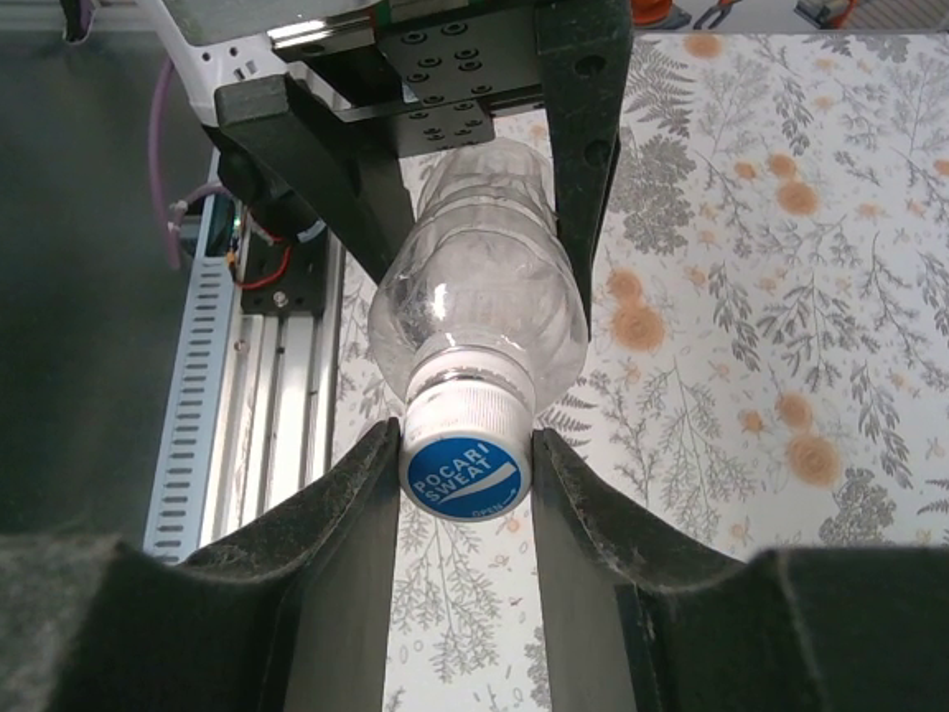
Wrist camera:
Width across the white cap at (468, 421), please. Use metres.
0.027 meters
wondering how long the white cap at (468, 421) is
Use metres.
0.038 meters
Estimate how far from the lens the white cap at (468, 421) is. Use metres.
0.134 meters
